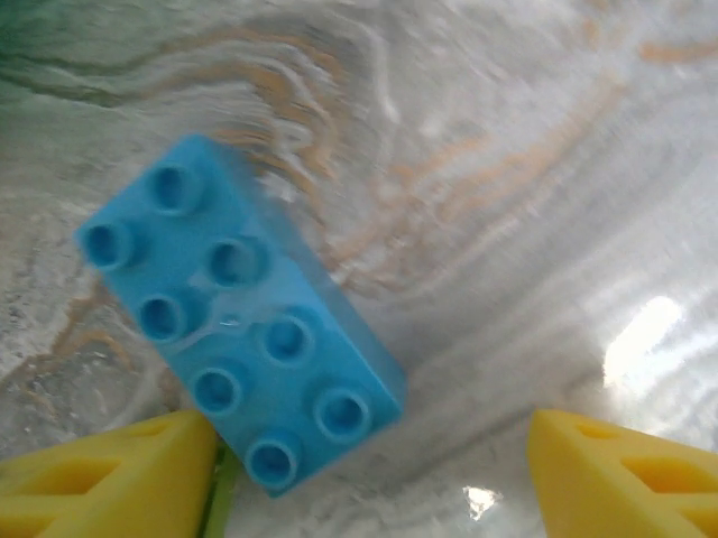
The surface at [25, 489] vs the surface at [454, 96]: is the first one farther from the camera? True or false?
False.
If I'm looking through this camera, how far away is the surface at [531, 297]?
3.6 inches.
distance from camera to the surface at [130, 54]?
3.8 inches.
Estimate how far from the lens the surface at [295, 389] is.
3.0 inches.
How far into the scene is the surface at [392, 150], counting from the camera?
3.6 inches.
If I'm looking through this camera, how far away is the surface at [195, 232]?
2.9 inches.
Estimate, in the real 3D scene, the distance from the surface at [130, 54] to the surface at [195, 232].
2.0 inches.
